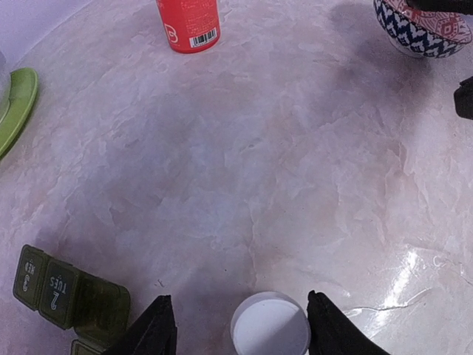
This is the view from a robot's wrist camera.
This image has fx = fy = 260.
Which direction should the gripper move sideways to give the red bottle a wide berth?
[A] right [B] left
[A]
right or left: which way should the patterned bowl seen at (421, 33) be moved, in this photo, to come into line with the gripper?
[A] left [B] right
[A]
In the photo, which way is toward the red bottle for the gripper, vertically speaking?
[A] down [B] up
[B]
